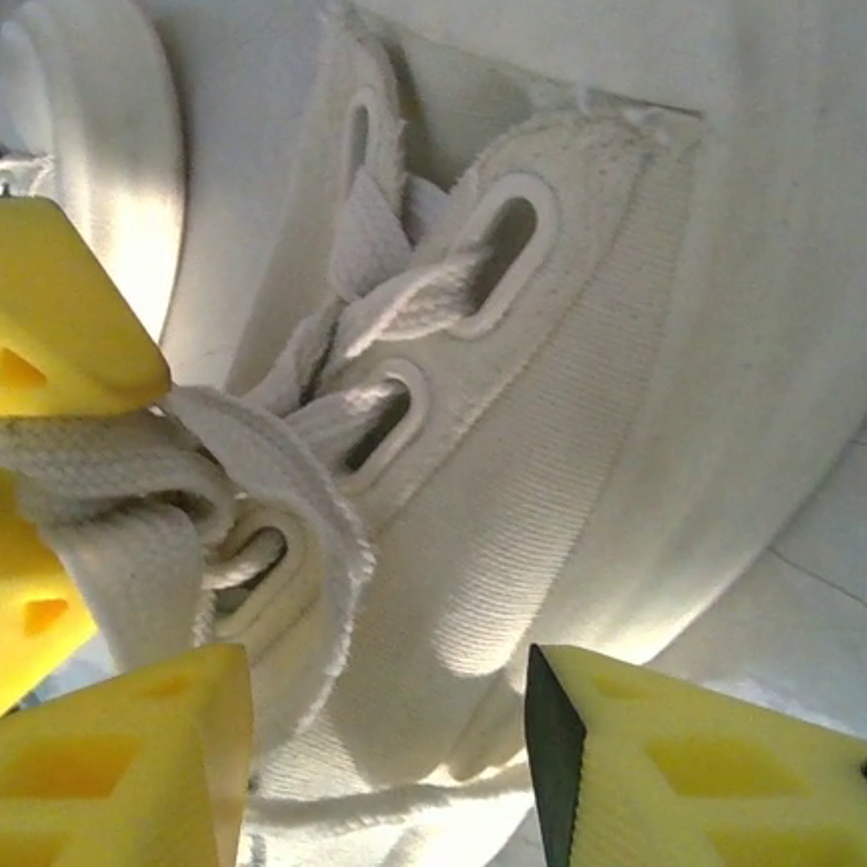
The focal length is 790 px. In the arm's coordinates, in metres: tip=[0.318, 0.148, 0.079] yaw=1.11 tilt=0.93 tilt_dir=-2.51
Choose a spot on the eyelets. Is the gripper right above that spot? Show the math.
Eyelets: pixel (387, 419)
Going straight down, the gripper lands at: (548, 623)
Error right in the picture ~ -0.022 m
Error up in the picture ~ 0.028 m
Picture right, in the arm's axes = (cos(yaw), sin(yaw)) = (cos(1.11), sin(1.11)) = (0.445, 0.896)
Picture up, in the arm's axes = (-sin(yaw), cos(yaw)) = (-0.896, 0.445)
Move = error right * picture right + error up * picture up = -0.022 * (0.445, 0.896) + 0.028 * (-0.896, 0.445) = (-0.035, -0.007) m
New position = tip + move = (0.318, 0.148) + (-0.035, -0.007) = (0.283, 0.141) m
Distance to move = sqrt((-0.035)**2 + (-0.007)**2) = 0.036 m
Lined up (within 0.02 m)? 0.036 >= 0.02, so no
